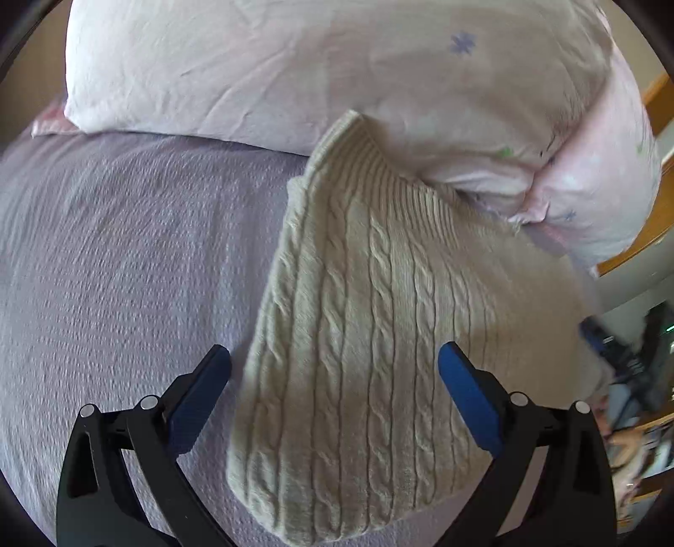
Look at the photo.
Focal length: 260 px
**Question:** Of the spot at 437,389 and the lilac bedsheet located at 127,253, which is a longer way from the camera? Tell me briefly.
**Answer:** The spot at 437,389 sits farther back.

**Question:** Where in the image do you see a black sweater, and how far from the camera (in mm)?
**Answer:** I don't see any black sweater in this image.

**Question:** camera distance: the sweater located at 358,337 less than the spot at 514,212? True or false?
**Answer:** True.

